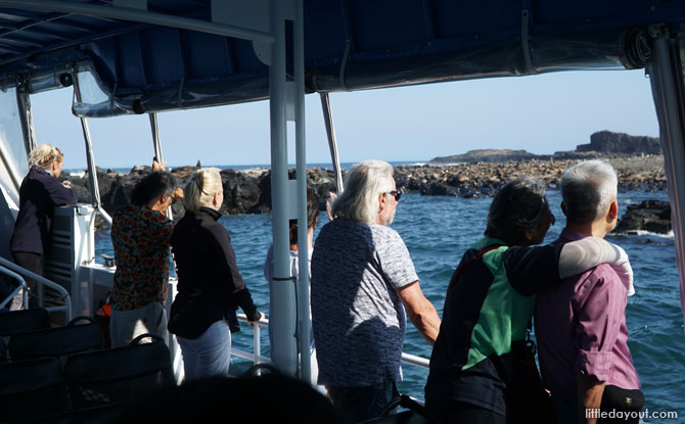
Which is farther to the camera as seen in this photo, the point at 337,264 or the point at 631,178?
the point at 631,178

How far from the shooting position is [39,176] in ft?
16.9

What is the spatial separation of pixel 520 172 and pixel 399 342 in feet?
175

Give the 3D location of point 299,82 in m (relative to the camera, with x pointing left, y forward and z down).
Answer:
(0.20, 2.79, -0.60)

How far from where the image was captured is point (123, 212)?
3.22 meters

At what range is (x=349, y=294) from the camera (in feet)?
7.09

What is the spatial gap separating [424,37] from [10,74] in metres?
4.79

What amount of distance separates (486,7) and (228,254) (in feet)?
6.23

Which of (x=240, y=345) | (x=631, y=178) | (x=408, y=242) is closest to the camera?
(x=240, y=345)

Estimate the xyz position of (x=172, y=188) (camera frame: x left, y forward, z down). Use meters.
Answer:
(0.93, 3.31, -0.13)

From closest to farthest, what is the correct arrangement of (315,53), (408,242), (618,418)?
1. (618,418)
2. (315,53)
3. (408,242)

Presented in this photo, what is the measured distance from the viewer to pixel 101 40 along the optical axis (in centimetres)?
577

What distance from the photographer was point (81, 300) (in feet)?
17.1

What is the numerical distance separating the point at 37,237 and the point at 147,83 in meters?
1.67

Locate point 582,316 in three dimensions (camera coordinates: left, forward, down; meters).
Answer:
(-0.66, 1.67, 0.29)

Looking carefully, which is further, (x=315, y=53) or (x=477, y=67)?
(x=315, y=53)

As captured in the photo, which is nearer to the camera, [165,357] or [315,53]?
[165,357]

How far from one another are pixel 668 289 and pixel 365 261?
1762 centimetres

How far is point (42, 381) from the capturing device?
7.93 feet

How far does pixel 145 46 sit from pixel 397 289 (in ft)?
14.1

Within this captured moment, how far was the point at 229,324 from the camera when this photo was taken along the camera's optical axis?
3.02 metres

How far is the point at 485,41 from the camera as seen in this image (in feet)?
10.7

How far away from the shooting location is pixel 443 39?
349 cm
